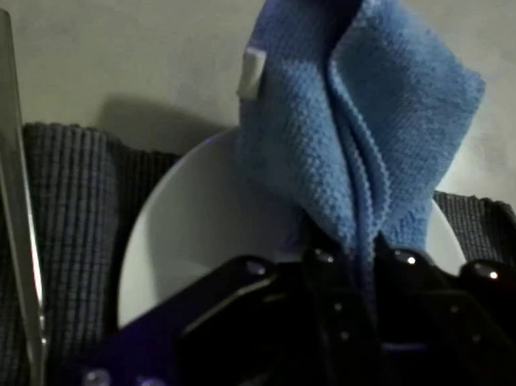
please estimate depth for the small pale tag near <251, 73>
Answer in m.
around 0.145 metres
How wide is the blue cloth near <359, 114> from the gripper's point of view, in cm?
around 7.9 centimetres
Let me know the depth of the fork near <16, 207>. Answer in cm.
around 15.0 centimetres
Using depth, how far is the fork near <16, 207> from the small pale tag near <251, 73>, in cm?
around 8.3 centimetres
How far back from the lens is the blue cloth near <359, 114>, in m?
around 0.148 metres
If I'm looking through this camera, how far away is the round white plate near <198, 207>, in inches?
around 6.8 inches
